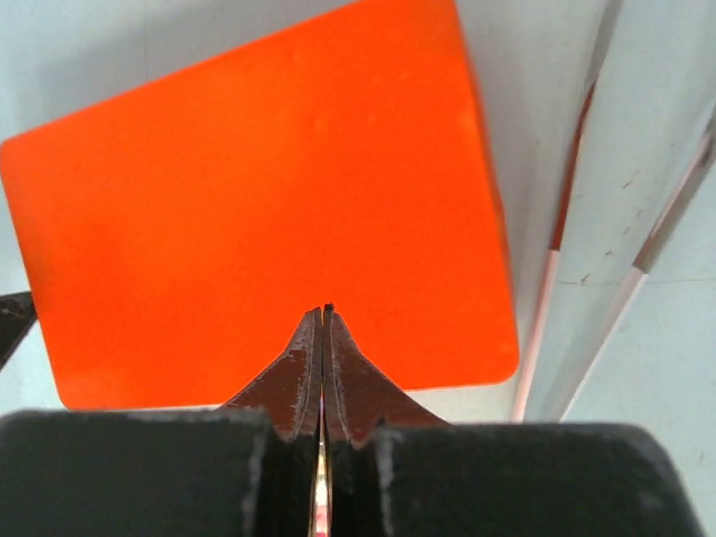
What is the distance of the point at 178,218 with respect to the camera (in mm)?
279

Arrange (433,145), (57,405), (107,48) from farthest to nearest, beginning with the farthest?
1. (57,405)
2. (107,48)
3. (433,145)

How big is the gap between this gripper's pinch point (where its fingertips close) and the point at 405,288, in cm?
10.9

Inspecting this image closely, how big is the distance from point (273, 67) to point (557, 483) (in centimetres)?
25.4

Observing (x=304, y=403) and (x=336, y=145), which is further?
(x=336, y=145)

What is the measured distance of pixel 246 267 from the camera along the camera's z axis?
273mm

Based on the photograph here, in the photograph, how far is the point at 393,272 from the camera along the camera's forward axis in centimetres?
25.2

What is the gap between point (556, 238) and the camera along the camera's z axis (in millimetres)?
297

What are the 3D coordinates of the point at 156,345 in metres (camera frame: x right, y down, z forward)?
(-0.129, 0.049, 0.299)

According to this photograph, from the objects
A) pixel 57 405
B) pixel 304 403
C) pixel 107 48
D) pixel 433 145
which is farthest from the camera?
pixel 57 405

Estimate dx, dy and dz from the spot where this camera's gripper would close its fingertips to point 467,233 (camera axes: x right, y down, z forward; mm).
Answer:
(64, -34, 91)

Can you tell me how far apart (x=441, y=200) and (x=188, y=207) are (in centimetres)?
14.4

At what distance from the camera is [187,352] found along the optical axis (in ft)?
0.96

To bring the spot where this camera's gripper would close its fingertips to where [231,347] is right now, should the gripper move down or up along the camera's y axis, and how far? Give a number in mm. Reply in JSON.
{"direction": "down", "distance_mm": 30}

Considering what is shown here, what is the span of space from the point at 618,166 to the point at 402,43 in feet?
0.48

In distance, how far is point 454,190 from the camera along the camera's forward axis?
0.779 ft

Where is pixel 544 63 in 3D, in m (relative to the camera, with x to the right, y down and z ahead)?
(0.107, -0.119, 0.284)

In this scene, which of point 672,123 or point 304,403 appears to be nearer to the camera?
point 304,403

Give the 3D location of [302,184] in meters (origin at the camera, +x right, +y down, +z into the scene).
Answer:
(-0.030, -0.045, 0.256)

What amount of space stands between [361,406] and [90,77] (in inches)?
15.36

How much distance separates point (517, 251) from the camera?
304 millimetres

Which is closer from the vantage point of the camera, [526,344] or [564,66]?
[564,66]

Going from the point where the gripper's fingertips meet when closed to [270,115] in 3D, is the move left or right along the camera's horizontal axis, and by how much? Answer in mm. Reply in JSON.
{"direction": "left", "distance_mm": 36}

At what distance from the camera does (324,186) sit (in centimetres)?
25.3

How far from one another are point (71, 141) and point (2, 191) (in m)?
0.17

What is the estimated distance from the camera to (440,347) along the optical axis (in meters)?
0.25

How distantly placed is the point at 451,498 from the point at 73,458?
25mm
